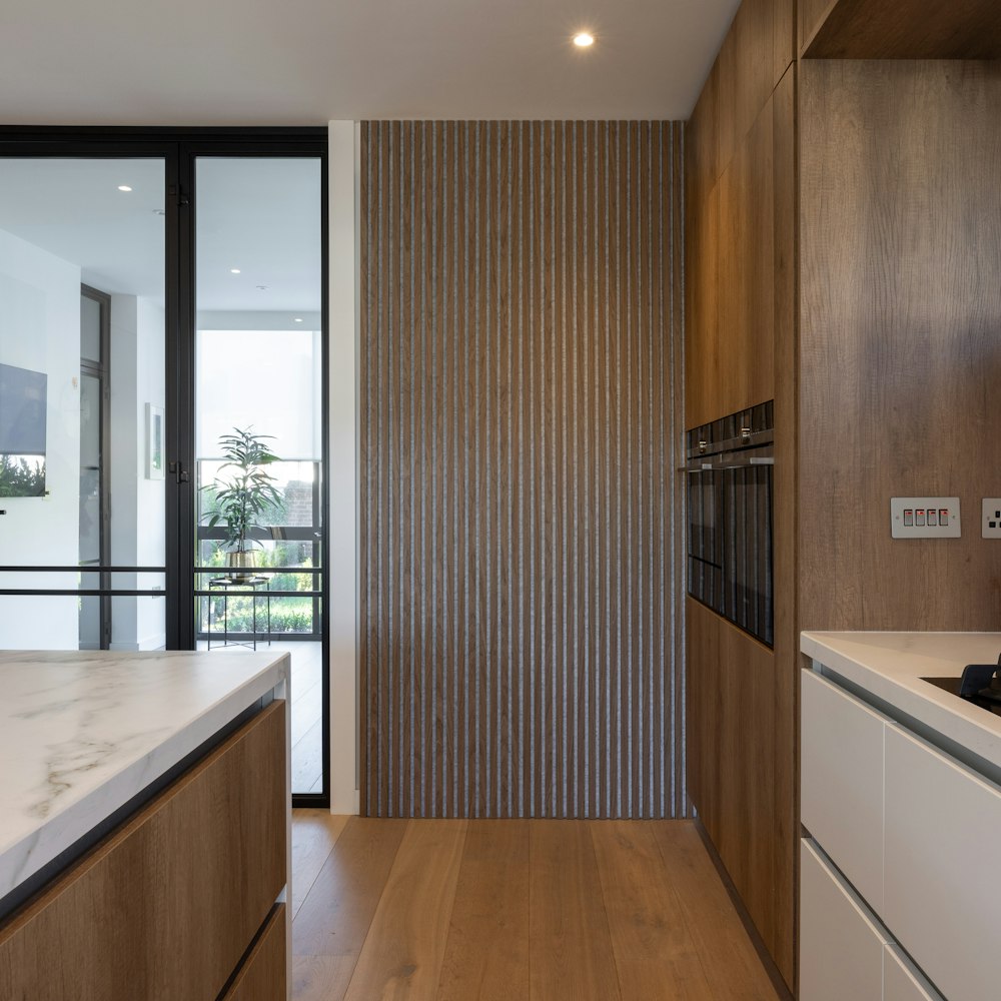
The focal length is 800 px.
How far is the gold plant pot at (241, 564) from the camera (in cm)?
309.7
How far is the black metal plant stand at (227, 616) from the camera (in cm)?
310.2
